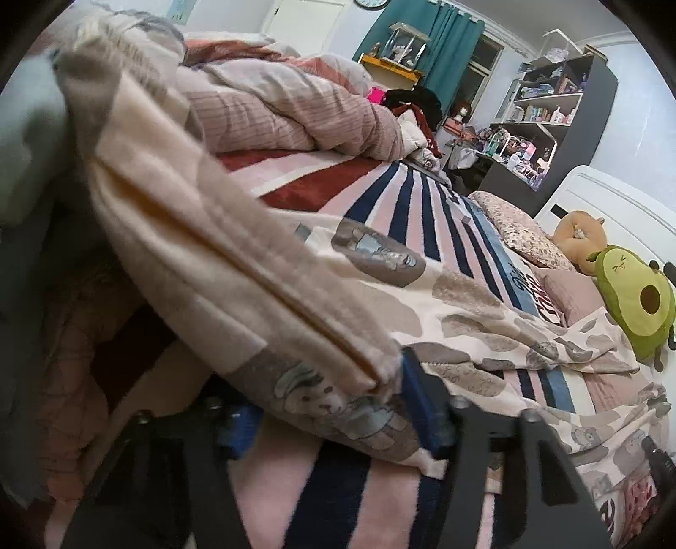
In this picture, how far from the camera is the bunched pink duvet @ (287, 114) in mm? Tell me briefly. 482 millimetres.
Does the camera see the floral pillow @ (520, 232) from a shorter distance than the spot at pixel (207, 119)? No
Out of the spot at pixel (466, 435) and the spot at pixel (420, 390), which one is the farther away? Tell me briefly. the spot at pixel (420, 390)
